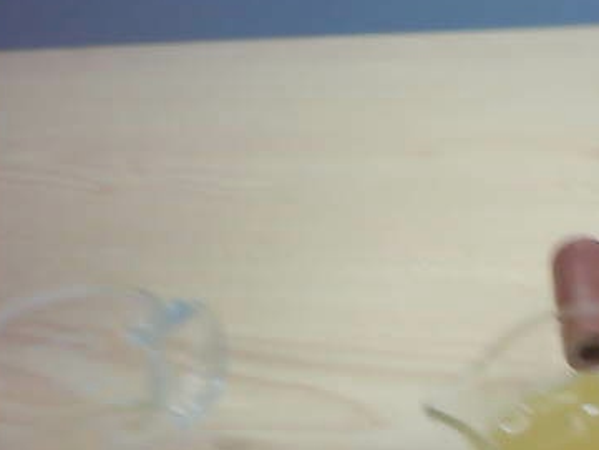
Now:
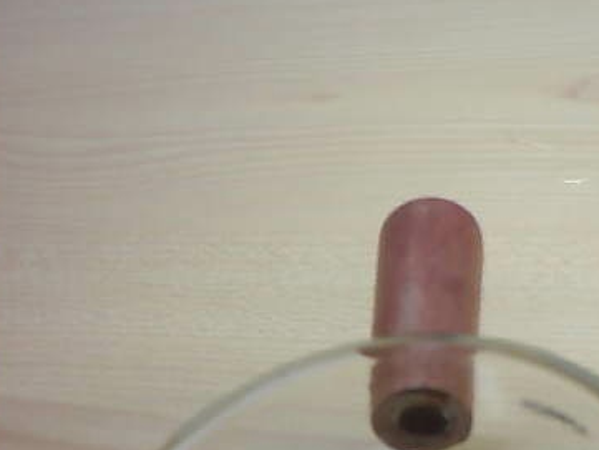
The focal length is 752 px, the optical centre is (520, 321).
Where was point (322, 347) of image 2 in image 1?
[453, 313]
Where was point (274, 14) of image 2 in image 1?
[383, 90]
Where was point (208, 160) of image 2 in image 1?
[357, 197]
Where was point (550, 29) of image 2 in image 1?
[589, 107]
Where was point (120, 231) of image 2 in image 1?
[308, 243]
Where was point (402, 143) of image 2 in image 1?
[489, 188]
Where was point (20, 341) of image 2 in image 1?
[263, 307]
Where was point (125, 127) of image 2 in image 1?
[292, 173]
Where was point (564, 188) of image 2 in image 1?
out of view
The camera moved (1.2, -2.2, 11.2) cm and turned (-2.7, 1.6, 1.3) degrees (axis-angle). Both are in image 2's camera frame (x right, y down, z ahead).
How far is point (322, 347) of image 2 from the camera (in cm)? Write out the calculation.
Match in image 1: (453, 313)
Lens distortion: small
With the camera's turn undone = (453, 313) rotated by (2.7, -1.6, -1.3) degrees = (431, 279)
Shift in x = 431 − 322 = 109 px
Pixels from centre = 431 − 520 = -89 px
Depth = (focal length × move right − pixels from centre × move ahead) / shift = (752 × 1.2 − (-89) × 11.2) / 109 = (902.4 − (-996.8)) / 109 = 1899.2 / 109 = 17.4 cm
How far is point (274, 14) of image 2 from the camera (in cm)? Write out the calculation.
Match in image 1: (383, 90)
Lens distortion: small
With the camera's turn undone = (383, 90) rotated by (2.7, -1.6, -1.3) degrees = (353, 53)
Shift in x = 353 − 274 = 79 px
Pixels from centre = 353 − 520 = -167 px
Depth = (focal length × move right − pixels from centre × move ahead) / shift = (752 × 1.2 − (-167) × 11.2) / 79 = (902.4 − (-1870.4)) / 79 = 2772.8 / 79 = 35.1 cm
